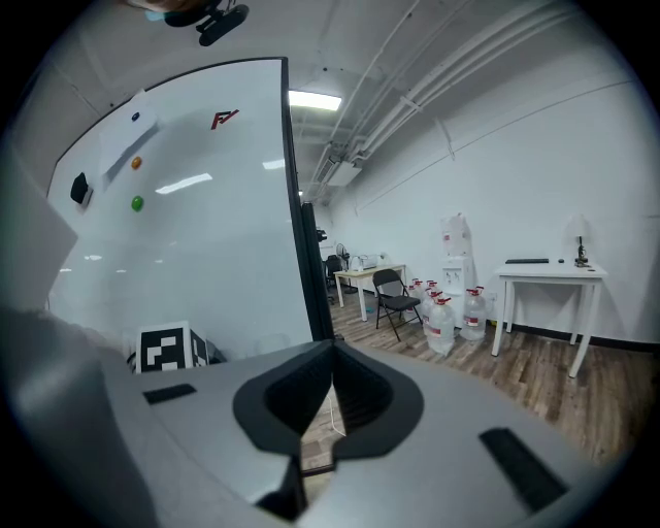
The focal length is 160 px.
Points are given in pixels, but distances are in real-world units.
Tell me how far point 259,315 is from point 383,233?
311.3cm

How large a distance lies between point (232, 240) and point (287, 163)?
180 mm

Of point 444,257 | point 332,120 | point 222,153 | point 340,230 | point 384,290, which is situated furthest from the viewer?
point 340,230

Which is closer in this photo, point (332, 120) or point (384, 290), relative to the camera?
point (332, 120)

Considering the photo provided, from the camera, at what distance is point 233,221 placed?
0.244 m

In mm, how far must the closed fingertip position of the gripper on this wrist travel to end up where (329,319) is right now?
175

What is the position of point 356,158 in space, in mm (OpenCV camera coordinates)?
(445, -1974, 2578)

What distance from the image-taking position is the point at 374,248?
3372mm

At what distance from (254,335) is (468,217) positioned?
231.1 centimetres

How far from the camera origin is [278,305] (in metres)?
0.264

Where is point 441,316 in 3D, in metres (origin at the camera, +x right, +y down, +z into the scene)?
(1.064, 0.511, 1.295)

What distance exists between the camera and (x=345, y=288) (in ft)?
14.617

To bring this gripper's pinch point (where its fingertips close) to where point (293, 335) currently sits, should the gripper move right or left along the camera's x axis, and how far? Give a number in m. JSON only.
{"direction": "left", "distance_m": 0.065}

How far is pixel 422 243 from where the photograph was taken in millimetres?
2239

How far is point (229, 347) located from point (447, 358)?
5.879 feet

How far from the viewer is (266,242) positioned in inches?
10.23

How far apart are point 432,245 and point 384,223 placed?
1.156 meters

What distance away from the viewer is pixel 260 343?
0.253 metres

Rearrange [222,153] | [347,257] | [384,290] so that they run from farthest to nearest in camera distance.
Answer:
1. [347,257]
2. [384,290]
3. [222,153]

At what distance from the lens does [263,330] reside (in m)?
0.255

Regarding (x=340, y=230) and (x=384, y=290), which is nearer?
(x=384, y=290)

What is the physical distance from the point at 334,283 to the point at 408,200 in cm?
272.4

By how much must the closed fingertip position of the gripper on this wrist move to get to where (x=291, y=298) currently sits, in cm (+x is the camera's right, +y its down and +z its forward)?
(-6.6, 0.9, 16.3)

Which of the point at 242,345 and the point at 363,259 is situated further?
the point at 363,259

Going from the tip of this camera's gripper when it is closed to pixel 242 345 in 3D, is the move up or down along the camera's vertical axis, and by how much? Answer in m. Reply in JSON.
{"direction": "down", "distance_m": 0.098}

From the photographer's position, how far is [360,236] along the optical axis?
3852mm

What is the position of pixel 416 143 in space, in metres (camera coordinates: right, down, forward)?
(1.316, -1.889, 1.923)
